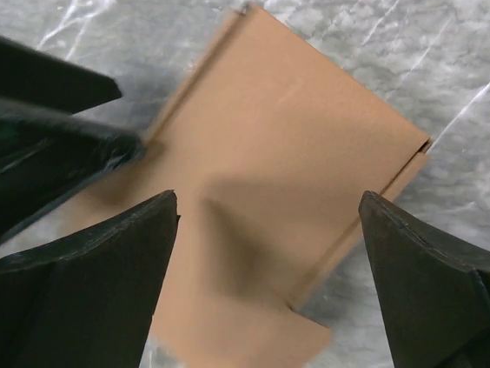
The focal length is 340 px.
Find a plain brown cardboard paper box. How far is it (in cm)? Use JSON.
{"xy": [268, 143], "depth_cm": 16.5}
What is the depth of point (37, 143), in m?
0.127
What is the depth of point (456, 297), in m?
0.068
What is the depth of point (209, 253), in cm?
17.0
